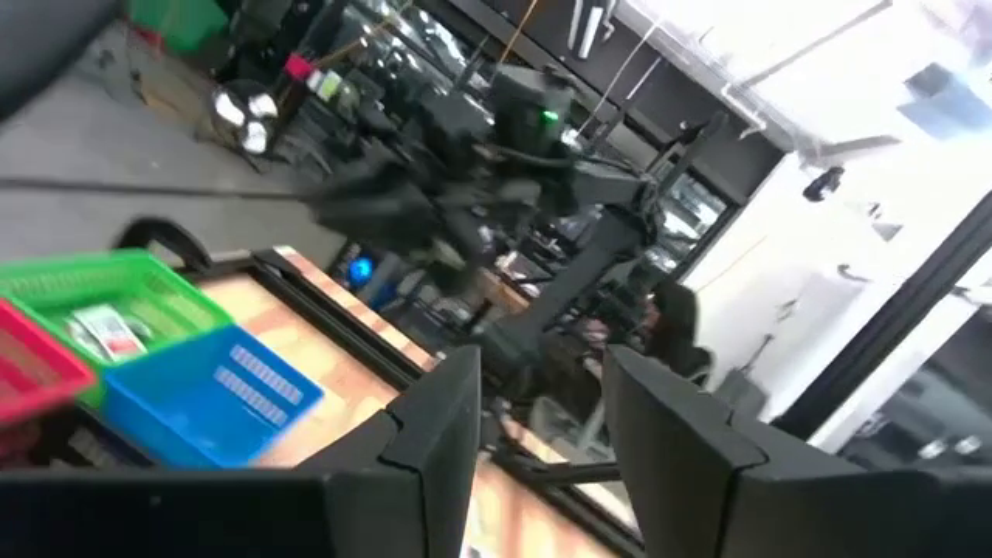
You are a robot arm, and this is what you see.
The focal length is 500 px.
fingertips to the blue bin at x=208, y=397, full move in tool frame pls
274 mm to the left / 195 mm down / 291 mm forward
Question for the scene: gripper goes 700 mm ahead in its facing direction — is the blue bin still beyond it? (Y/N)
N
